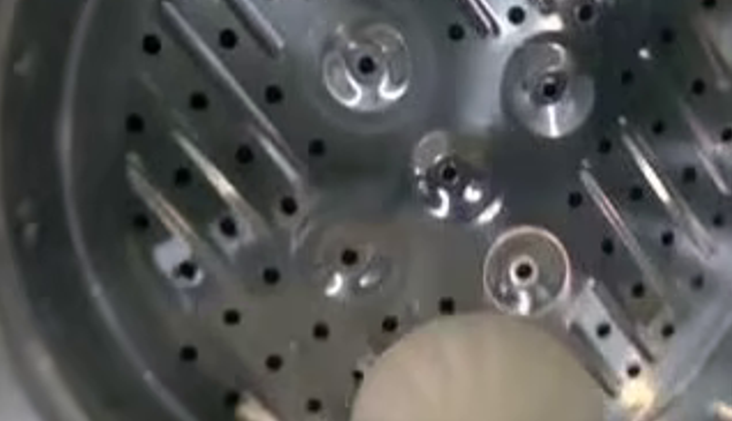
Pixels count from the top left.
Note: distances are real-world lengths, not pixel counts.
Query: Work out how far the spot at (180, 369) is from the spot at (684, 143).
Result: Close to 227mm.
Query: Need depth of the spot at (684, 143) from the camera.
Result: It's about 310mm away.
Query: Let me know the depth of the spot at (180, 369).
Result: Around 307mm.
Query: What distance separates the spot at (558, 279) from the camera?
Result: It's roughly 311mm from the lens.
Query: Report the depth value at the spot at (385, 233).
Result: It's roughly 306mm from the lens.
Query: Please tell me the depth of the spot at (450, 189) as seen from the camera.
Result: The depth is 305mm.
